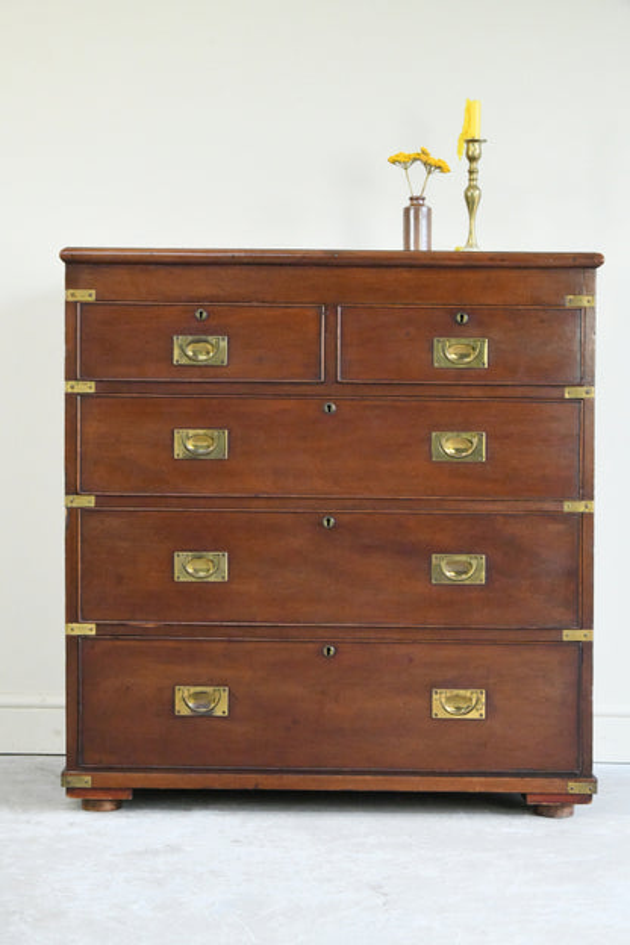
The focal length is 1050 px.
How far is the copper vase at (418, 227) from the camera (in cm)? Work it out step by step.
Opposite edges: (417, 196), (417, 251)
Real size ≈ 14.7 cm
Apparent size = 251 - 196 = 55 px
Distance = focal length × real size / apparent size = 1050 × 14.7 / 55 = 280.6 cm
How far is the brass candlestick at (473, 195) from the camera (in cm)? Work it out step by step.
Opposite edges: (474, 139), (470, 251)
Real size ≈ 30.9 cm
Apparent size = √((474 - 470)² + (251 - 139)²) = 112 px
Distance = focal length × real size / apparent size = 1050 × 30.9 / 112 = 289.7 cm
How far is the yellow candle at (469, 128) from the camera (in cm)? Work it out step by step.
Opposite edges: (472, 100), (461, 158)
Real size ≈ 16.1 cm
Apparent size = √((472 - 461)² + (158 - 100)²) = 59 px
Distance = focal length × real size / apparent size = 1050 × 16.1 / 59 = 286.5 cm
